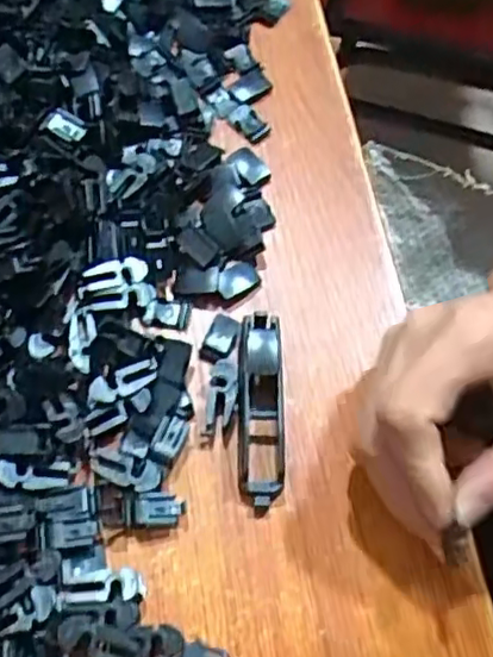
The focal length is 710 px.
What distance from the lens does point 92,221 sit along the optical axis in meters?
0.29

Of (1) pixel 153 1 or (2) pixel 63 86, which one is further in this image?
(1) pixel 153 1

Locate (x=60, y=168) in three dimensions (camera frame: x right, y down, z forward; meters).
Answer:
(-0.080, -0.068, 0.297)

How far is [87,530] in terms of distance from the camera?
0.841ft

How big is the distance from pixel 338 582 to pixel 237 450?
6.1 cm

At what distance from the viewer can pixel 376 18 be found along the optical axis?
78.8cm

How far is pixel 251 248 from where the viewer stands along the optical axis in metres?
0.30

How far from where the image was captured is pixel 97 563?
25.4 cm

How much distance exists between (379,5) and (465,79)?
124mm

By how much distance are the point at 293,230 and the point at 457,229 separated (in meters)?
0.14

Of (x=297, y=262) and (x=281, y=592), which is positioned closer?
(x=281, y=592)

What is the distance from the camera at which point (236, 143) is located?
1.092ft

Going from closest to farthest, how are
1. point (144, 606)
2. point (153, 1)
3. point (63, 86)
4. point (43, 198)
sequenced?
point (144, 606), point (43, 198), point (63, 86), point (153, 1)

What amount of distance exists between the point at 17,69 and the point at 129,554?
0.21 m

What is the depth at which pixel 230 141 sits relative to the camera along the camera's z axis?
333 millimetres

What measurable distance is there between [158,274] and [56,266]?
0.04 m

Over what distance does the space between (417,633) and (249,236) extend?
0.17 m

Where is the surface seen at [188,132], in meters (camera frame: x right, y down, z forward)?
(-0.028, -0.092, 0.331)

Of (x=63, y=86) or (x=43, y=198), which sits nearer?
(x=43, y=198)

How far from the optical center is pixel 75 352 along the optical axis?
278 mm

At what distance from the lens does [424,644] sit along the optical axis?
254mm

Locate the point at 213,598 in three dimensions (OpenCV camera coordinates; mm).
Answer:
(-12, 98, 255)

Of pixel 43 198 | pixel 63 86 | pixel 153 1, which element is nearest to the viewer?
pixel 43 198
